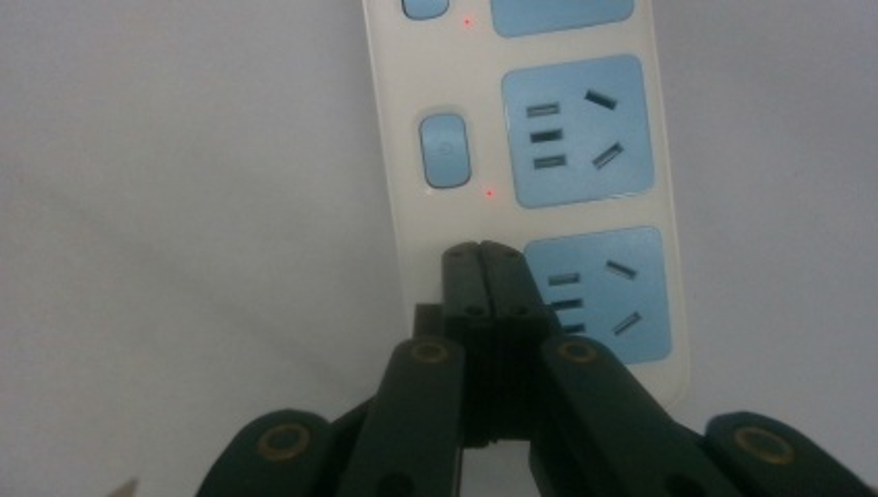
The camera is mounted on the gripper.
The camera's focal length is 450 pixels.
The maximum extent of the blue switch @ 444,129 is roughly 18 mm.
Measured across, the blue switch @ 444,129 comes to 11 mm.
